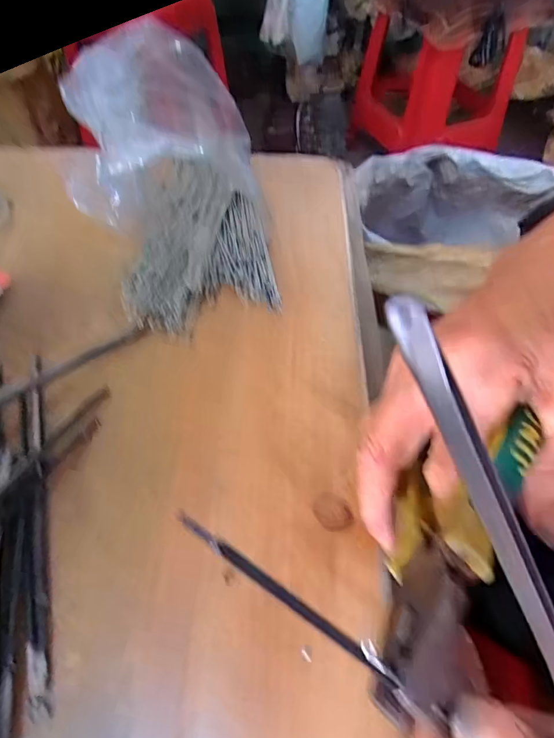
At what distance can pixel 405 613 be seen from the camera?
0.437 feet

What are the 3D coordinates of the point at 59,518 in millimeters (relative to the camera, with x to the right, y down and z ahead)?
(-107, 74, 223)

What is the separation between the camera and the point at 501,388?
0.162 meters

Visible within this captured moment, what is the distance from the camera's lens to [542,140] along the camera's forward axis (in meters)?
1.817

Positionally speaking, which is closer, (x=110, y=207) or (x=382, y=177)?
(x=110, y=207)

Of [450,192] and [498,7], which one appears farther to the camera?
[498,7]

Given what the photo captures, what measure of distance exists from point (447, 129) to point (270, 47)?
0.702 metres

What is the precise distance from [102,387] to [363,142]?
2.022 metres

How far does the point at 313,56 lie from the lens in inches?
67.68

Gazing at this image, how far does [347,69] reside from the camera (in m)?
2.051

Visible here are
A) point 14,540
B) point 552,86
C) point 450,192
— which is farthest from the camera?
point 552,86

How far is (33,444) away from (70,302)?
10.8cm

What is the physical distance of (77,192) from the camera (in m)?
0.313

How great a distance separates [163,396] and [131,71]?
24.6 centimetres

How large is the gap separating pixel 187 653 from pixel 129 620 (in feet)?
0.097

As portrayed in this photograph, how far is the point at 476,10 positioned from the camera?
1.245m

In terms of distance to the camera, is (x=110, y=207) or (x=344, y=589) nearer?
(x=344, y=589)

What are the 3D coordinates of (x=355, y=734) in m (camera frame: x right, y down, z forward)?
(0.031, 0.143, 0.176)

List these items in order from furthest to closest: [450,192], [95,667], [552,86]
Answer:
[552,86] > [450,192] > [95,667]

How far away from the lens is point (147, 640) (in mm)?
198

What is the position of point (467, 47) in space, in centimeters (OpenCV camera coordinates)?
(54.6, -92.5, 130.2)

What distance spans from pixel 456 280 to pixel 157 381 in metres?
0.305

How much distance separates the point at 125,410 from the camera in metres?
0.264
